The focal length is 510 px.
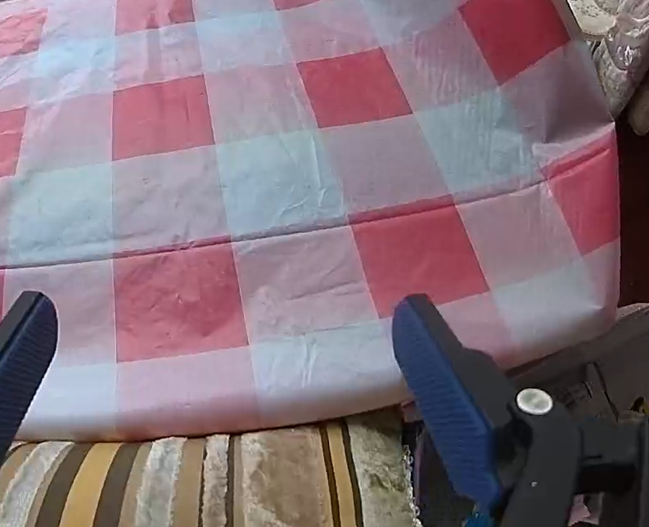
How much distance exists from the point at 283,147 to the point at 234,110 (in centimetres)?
3.8

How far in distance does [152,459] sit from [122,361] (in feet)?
0.172

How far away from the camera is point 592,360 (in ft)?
1.166

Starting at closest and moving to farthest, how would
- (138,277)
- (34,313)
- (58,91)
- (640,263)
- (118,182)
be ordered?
(34,313) → (138,277) → (118,182) → (58,91) → (640,263)

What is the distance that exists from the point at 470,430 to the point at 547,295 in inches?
6.66

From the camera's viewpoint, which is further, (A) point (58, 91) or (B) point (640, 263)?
(B) point (640, 263)

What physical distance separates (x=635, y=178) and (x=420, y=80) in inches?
44.58

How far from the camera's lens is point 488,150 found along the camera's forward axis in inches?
10.37

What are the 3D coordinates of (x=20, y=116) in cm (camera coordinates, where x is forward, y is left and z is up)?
(25.2, 18.0, 8.3)

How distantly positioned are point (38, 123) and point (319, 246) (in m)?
0.178

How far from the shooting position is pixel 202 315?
0.697ft

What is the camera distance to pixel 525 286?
0.231m

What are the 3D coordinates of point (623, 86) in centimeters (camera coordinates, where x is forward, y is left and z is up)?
(95.7, -70.4, 35.2)

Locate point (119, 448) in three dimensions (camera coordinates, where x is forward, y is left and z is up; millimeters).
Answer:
(170, 72, -73)

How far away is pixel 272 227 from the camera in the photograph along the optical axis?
23.5 cm

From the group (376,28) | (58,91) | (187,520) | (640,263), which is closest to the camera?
(187,520)

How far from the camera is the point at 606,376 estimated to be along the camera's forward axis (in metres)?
0.360

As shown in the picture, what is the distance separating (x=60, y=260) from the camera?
216 millimetres

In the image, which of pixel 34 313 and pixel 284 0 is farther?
pixel 284 0

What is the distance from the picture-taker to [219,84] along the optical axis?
273 mm

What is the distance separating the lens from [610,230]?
0.236 metres

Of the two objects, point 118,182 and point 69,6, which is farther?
point 69,6

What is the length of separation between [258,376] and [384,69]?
19.2cm
